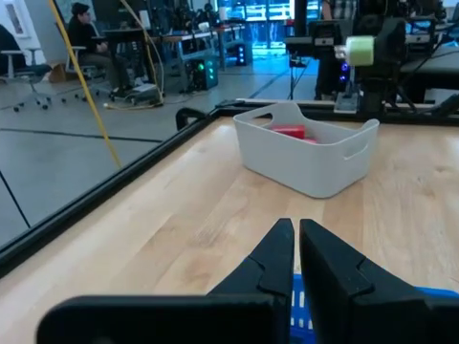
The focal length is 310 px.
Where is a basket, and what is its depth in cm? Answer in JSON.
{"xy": [318, 167], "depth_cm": 39.3}
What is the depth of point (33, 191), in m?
2.25
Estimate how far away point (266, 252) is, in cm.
7.8
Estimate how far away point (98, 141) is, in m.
3.15
